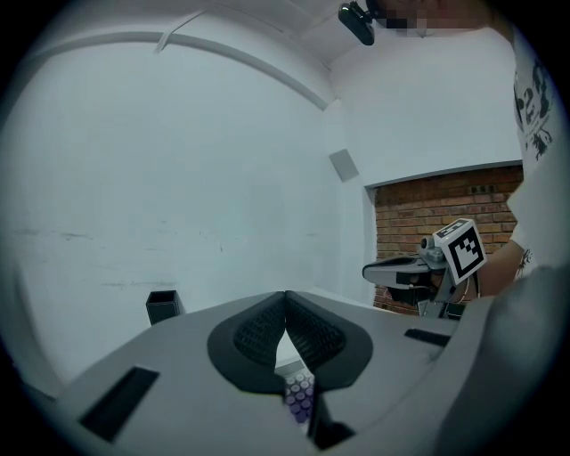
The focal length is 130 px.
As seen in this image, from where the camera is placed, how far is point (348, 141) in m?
0.845

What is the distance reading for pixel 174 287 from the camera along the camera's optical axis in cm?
38.1

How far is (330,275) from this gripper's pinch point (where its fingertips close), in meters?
0.894

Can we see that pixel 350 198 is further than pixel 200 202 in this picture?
Yes

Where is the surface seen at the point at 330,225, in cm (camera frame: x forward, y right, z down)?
(90.5, 31.1, -1.2)

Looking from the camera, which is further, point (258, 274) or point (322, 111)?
point (322, 111)

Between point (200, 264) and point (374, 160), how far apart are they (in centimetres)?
124.6

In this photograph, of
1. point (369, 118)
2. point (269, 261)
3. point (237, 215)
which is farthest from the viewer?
point (369, 118)

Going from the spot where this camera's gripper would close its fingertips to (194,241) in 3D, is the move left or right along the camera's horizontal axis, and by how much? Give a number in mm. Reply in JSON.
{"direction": "left", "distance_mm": 341}

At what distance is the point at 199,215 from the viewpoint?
0.450m

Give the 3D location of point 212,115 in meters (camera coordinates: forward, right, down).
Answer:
(0.454, -0.328, -0.503)

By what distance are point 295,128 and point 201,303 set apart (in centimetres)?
104.8

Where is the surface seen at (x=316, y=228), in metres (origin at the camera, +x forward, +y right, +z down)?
(0.817, 0.189, 0.006)

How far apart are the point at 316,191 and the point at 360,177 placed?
40.7 cm

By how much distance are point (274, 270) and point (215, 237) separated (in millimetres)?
313

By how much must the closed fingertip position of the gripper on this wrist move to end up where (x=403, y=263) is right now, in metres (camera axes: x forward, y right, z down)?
(0.090, 0.212, 0.013)

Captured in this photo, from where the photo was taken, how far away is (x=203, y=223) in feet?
1.501

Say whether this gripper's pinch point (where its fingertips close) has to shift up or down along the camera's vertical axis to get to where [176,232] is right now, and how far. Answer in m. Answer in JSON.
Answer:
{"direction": "up", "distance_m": 0.034}

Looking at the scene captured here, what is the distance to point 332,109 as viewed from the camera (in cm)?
88.3

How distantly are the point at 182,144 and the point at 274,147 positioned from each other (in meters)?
0.438

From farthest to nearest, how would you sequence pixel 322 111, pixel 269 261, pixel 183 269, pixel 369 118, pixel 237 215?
pixel 322 111, pixel 369 118, pixel 269 261, pixel 237 215, pixel 183 269

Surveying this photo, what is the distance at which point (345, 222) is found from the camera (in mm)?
999

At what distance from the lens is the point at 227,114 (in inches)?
19.44

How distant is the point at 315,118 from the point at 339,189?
607mm

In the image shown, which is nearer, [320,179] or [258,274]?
[258,274]

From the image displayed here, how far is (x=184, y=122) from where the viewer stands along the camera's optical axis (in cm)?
38.9

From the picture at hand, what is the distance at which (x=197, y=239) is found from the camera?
1.452ft
